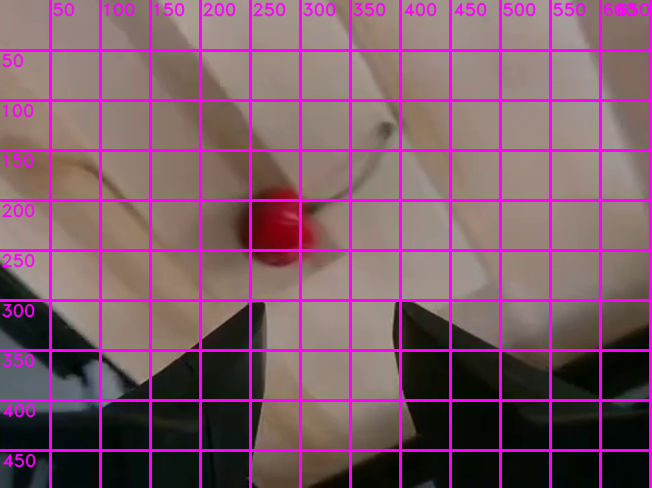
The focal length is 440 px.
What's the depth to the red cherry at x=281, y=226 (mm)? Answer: 120 millimetres.
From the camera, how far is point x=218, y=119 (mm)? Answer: 123 millimetres.
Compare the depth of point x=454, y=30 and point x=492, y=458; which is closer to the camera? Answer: Point x=492, y=458.
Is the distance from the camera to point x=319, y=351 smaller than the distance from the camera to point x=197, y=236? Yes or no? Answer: No.
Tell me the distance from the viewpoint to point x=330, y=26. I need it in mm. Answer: 115 millimetres.
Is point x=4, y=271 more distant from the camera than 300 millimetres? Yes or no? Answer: No.
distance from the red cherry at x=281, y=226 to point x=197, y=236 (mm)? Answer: 34 millimetres.
